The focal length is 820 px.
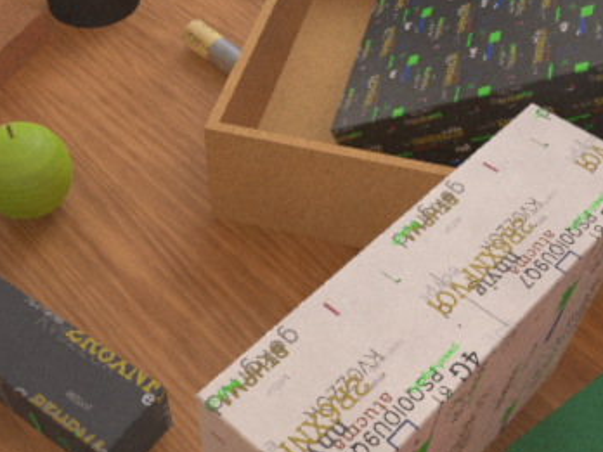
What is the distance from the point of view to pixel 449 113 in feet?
1.550

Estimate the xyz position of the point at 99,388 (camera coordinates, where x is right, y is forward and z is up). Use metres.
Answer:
(-0.101, 0.397, -0.081)

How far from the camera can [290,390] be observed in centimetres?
26.8

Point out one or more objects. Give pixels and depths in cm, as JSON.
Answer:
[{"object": "battery", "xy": [210, 45], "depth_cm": 61.6}, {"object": "box", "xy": [16, 350], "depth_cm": 41.0}]

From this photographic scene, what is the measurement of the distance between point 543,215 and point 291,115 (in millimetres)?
296

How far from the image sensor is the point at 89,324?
470 millimetres

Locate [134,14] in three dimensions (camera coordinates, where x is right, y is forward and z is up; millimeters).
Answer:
(-136, 670, 170)

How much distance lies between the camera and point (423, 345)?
282 millimetres

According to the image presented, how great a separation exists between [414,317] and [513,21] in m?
0.265

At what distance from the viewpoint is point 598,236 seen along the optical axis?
1.041 ft

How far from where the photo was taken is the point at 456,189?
33.1 cm

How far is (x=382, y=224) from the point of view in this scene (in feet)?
1.626

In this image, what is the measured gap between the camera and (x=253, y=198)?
1.665ft
